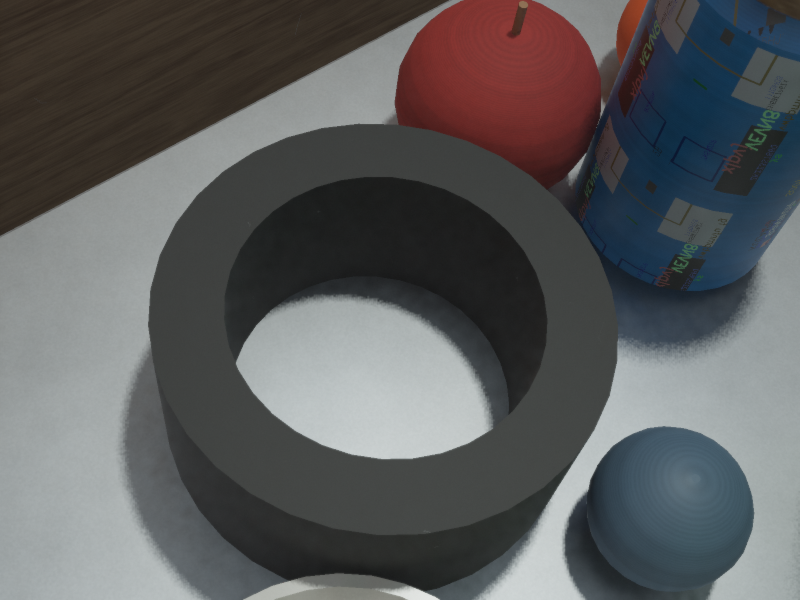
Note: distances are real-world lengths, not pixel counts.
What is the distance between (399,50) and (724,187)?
13.1 centimetres

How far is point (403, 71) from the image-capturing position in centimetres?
31.0

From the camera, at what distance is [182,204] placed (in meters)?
0.323

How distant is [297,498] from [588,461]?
0.096 metres

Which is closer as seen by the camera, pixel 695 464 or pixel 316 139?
pixel 695 464

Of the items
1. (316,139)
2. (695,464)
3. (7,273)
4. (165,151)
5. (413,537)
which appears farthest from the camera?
(165,151)

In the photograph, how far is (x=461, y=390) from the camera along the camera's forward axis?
302mm

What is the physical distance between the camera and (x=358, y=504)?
9.13 inches

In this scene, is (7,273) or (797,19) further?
(7,273)

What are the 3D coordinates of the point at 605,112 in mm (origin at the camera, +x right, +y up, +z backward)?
(57, 52, -305)

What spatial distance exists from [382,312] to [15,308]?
0.331ft

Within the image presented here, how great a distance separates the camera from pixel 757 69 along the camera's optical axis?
24.3 cm

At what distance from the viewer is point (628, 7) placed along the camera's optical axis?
345 mm

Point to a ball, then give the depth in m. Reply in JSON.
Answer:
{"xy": [670, 509], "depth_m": 0.250}

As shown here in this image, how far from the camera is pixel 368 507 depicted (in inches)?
9.13

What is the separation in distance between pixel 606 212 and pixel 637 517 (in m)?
0.095

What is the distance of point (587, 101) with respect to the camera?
0.990 feet

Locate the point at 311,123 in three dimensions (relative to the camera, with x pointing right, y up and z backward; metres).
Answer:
(-0.028, 0.055, -0.344)
